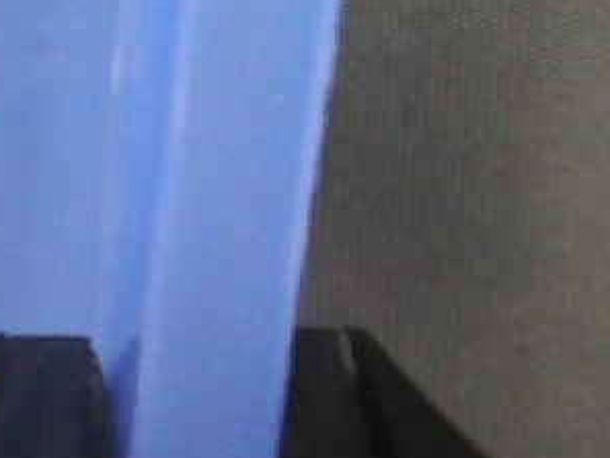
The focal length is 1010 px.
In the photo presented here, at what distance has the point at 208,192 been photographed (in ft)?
0.290

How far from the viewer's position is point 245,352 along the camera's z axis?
91 mm

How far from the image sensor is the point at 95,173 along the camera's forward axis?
0.517ft

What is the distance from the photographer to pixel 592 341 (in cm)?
23.6

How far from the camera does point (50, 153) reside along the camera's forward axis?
156mm

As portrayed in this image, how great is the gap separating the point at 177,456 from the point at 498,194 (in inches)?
5.74

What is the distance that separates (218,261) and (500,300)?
148 mm

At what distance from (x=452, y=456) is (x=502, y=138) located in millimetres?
145

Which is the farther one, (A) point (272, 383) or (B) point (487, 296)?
(B) point (487, 296)

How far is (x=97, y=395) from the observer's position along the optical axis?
0.098m

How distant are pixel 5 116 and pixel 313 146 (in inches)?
3.14

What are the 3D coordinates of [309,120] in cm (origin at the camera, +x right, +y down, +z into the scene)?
(0.0, -0.9, 8.9)

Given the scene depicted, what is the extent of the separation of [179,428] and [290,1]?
39mm

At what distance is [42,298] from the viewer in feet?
0.526

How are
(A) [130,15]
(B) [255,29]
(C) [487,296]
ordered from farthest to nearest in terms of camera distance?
(C) [487,296]
(A) [130,15]
(B) [255,29]

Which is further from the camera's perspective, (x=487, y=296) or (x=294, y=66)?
(x=487, y=296)

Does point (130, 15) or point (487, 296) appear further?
point (487, 296)

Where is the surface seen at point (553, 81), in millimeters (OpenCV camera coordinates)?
(54, -33, 230)

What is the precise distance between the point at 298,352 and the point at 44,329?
69mm

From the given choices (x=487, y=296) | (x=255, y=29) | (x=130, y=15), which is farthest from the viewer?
(x=487, y=296)

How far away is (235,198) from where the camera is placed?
0.292 ft

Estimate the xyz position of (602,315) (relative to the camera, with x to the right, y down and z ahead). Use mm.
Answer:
(64, 18, 236)

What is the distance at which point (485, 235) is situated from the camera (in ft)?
0.738
